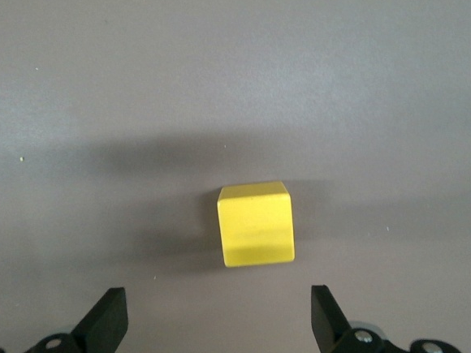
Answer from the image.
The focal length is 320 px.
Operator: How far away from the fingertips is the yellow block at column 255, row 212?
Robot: About 0.062 m.
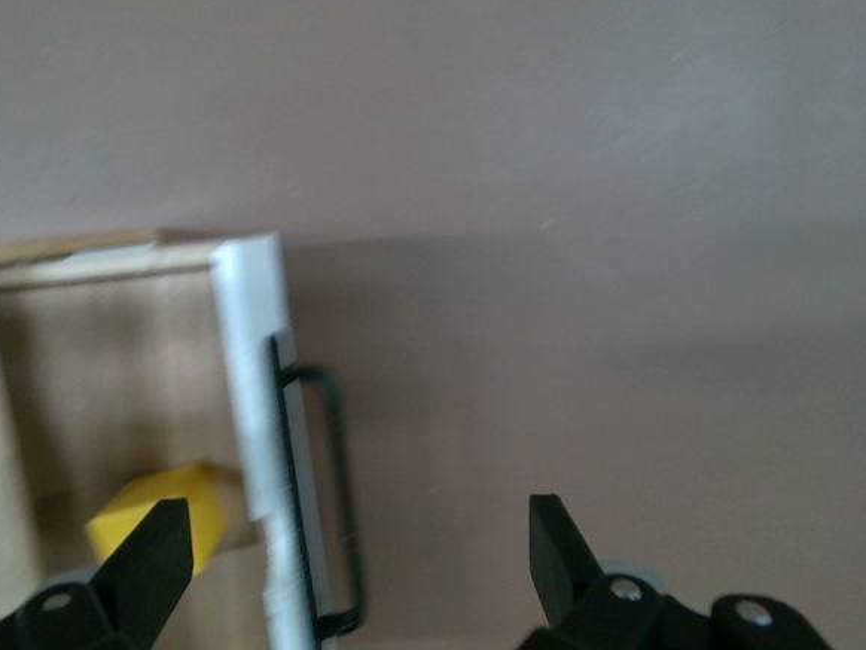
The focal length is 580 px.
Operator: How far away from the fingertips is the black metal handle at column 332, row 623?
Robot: About 0.215 m.
